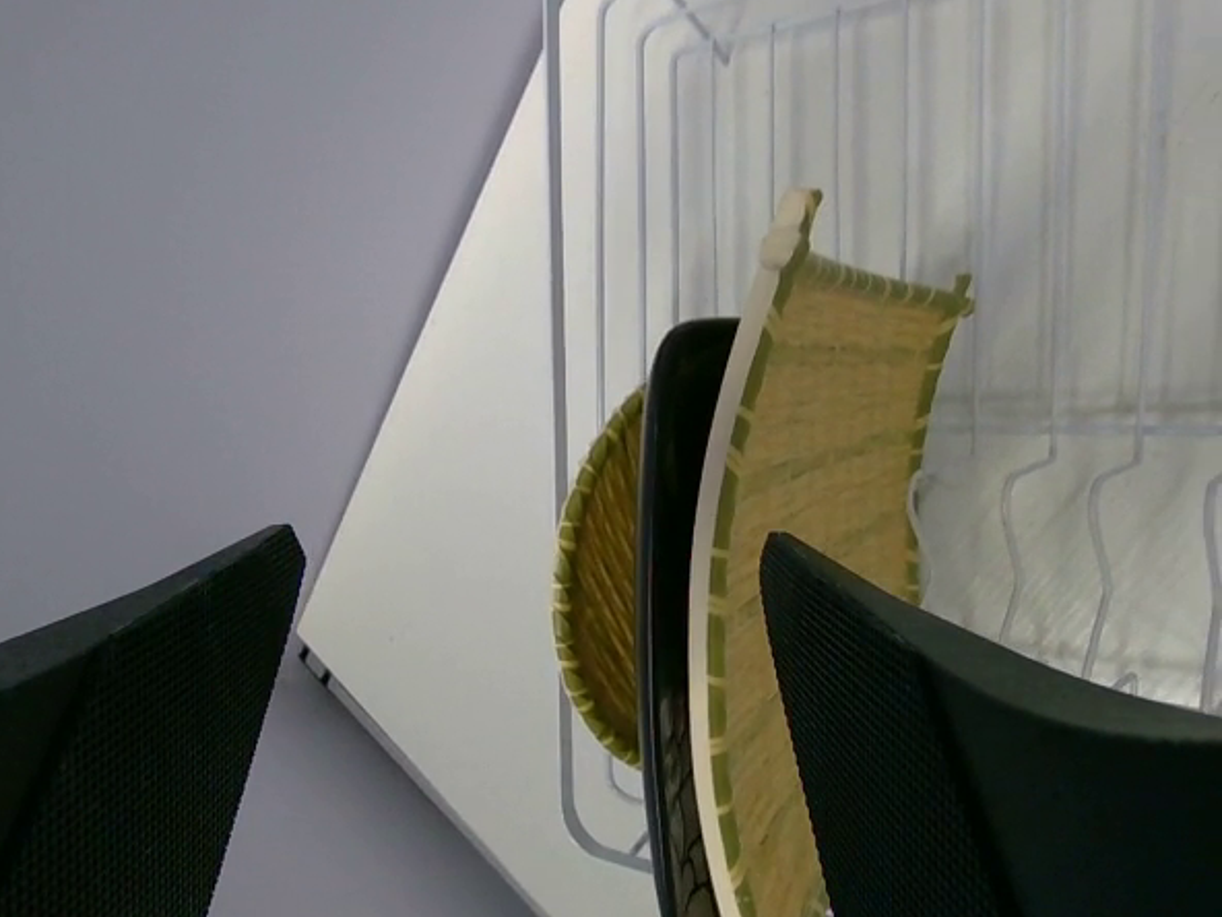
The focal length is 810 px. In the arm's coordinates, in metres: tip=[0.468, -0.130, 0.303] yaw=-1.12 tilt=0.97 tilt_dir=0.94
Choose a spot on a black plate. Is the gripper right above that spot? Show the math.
Black plate: at (678, 399)
Spot straight below the gripper: (709, 503)
Offset right in the image ≈ -0.010 m
Offset up in the image ≈ 0.027 m
Image right, in the arm's axes = (cos(yaw), sin(yaw)) = (cos(-1.12), sin(-1.12)) = (0.436, -0.900)
Image up, in the arm's axes = (-sin(yaw), cos(yaw)) = (0.900, 0.436)
Move = offset right * image right + offset up * image up = -0.010 * (0.436, -0.900) + 0.027 * (0.900, 0.436) = (0.020, 0.021) m
New position = tip + move = (0.468, -0.130) + (0.020, 0.021) = (0.488, -0.109) m
Length of the move = sqrt(0.020^2 + 0.021^2) = 0.029 m
Lined up (within 0.02 m)? 0.029 >= 0.02, so no
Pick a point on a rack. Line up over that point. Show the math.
Rack: at (1000, 114)
Spot straight below the gripper: (709, 503)
Offset right in the image ≈ 0.041 m
Offset up in the image ≈ 0.153 m
Image right, in the arm's axes = (cos(yaw), sin(yaw)) = (cos(-1.12), sin(-1.12)) = (0.436, -0.900)
Image up, in the arm's axes = (-sin(yaw), cos(yaw)) = (0.900, 0.436)
Move = offset right * image right + offset up * image up = 0.041 * (0.436, -0.900) + 0.153 * (0.900, 0.436) = (0.156, 0.030) m
New position = tip + move = (0.468, -0.130) + (0.156, 0.030) = (0.624, -0.100) m
Length of the move = sqrt(0.156^2 + 0.030^2) = 0.159 m
Lined up already (within 0.02 m)? 0.159 >= 0.02, so no
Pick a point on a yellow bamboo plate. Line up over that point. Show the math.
Yellow bamboo plate: at (820, 420)
Spot straight below the gripper: (709, 503)
Offset right in the image ≈ 0.014 m
Offset up in the image ≈ 0.021 m
Image right, in the arm's axes = (cos(yaw), sin(yaw)) = (cos(-1.12), sin(-1.12)) = (0.436, -0.900)
Image up, in the arm's axes = (-sin(yaw), cos(yaw)) = (0.900, 0.436)
Move = offset right * image right + offset up * image up = 0.014 * (0.436, -0.900) + 0.021 * (0.900, 0.436) = (0.025, -0.003) m
New position = tip + move = (0.468, -0.130) + (0.025, -0.003) = (0.493, -0.133) m
Length of the move = sqrt(0.025^2 + (-0.003)^2) = 0.025 m
Lined up already (within 0.02 m)? 0.025 >= 0.02, so no
